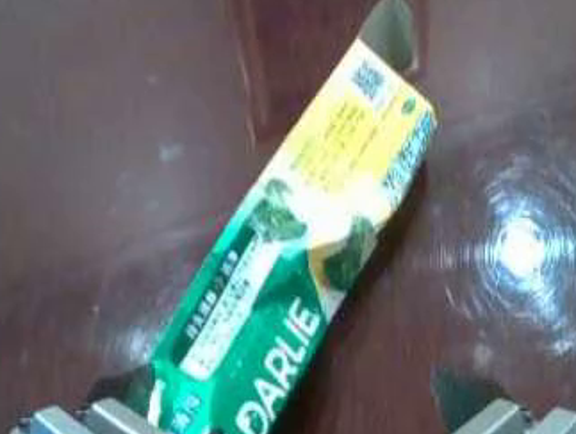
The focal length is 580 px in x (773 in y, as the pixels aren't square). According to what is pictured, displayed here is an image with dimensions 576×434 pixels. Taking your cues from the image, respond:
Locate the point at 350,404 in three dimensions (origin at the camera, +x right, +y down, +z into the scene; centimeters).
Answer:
(2.4, 5.5, 23.0)

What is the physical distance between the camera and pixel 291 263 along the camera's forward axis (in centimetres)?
24.1

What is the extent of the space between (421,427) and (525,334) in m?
0.050

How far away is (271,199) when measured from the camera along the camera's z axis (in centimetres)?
25.3

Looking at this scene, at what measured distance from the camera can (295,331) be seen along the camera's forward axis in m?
0.234

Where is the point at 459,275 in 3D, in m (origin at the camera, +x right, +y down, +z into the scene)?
(0.072, 0.018, 0.249)

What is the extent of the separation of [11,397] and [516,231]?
0.229m

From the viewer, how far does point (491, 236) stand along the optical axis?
0.834 ft

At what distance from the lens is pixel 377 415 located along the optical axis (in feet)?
0.745

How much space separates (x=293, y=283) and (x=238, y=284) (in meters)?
0.023

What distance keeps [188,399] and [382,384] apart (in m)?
0.076

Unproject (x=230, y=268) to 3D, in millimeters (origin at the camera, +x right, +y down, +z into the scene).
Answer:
(-24, 16, 239)

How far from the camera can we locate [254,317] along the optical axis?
232 millimetres

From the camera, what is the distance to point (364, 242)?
0.254 m

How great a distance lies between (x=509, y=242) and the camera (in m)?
0.251

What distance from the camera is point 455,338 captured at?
0.779 feet

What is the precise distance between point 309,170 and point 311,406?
0.253ft
